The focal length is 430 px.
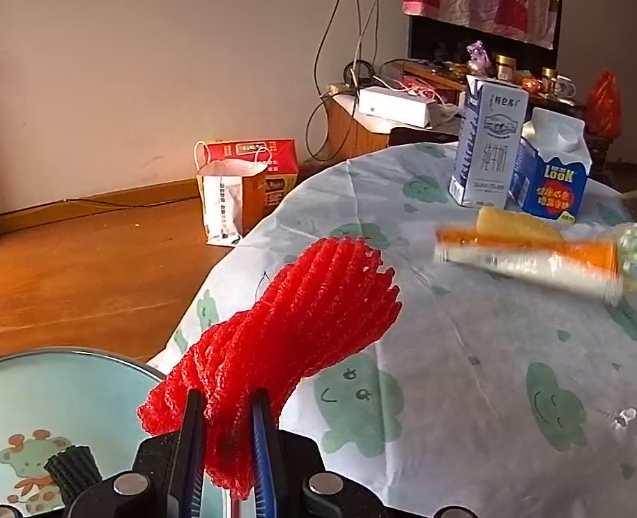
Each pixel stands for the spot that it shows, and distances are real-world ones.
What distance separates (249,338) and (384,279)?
2.59 inches

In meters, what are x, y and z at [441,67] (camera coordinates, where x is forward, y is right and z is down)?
(1.598, 0.534, -0.776)

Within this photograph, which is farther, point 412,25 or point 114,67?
point 412,25

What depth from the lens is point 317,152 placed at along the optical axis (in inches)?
72.21

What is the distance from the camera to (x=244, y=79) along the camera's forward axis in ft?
5.096

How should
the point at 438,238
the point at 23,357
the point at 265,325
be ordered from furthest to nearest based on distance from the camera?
the point at 438,238 → the point at 23,357 → the point at 265,325

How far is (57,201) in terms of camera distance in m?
1.498

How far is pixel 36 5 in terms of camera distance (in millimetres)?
1077

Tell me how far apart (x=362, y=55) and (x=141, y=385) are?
1.725m

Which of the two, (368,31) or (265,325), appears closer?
(265,325)

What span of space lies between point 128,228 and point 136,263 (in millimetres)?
242

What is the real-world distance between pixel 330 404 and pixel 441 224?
0.759ft

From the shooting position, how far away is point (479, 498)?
16.0cm

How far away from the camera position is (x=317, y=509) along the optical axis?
70 millimetres

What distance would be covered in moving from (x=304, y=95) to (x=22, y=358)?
1634 millimetres

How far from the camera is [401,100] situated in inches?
52.62

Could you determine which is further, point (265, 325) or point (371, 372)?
point (371, 372)

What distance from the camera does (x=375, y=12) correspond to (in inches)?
61.62

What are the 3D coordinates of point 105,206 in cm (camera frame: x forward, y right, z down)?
(157.7, -84.6, -22.9)

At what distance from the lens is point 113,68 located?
1.333 metres

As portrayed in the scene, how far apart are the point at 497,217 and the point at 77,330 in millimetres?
1109

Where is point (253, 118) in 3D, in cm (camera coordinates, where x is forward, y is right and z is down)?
(165.3, -24.3, -56.7)

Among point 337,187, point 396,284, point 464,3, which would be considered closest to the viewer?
point 396,284
